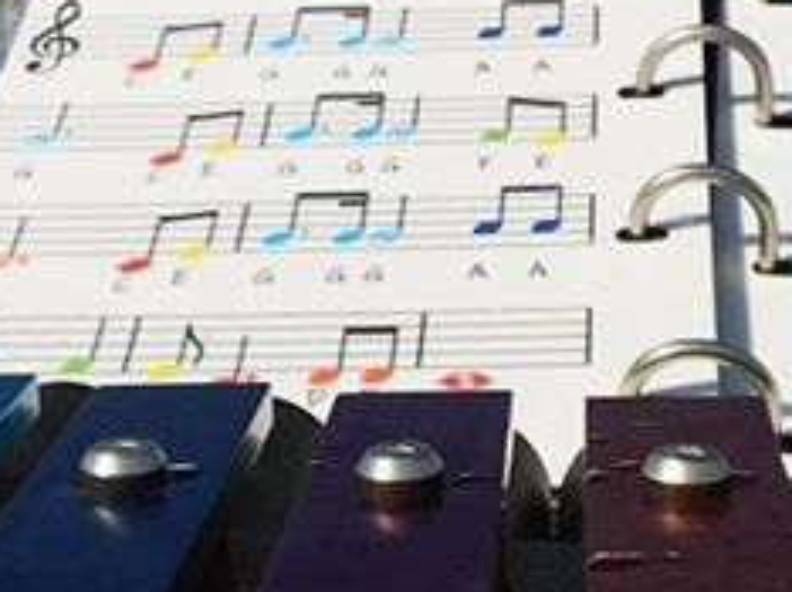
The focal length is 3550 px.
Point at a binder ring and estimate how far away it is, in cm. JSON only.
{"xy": [715, 184], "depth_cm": 92.7}
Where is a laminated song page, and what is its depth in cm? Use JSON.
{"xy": [326, 174], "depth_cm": 101.2}
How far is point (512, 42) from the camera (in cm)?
107.2
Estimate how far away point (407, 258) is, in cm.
96.9
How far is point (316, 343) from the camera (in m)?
0.93
